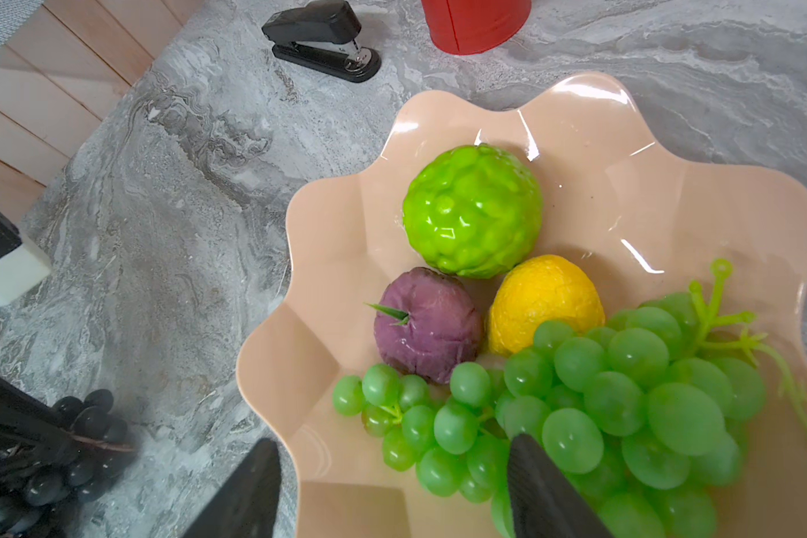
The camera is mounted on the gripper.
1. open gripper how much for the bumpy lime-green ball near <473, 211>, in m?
Best guess: 0.066 metres.
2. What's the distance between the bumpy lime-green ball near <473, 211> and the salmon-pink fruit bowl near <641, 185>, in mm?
About 91 millimetres.
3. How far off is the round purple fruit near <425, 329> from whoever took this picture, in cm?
Depth: 18.4 centimetres.
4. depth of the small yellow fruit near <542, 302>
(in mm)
174 millimetres, roughly.
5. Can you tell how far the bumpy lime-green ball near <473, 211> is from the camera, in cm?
The camera is 17.8 centimetres from the bumpy lime-green ball near <473, 211>.
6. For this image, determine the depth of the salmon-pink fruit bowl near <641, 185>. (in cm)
Around 19.4 centimetres.
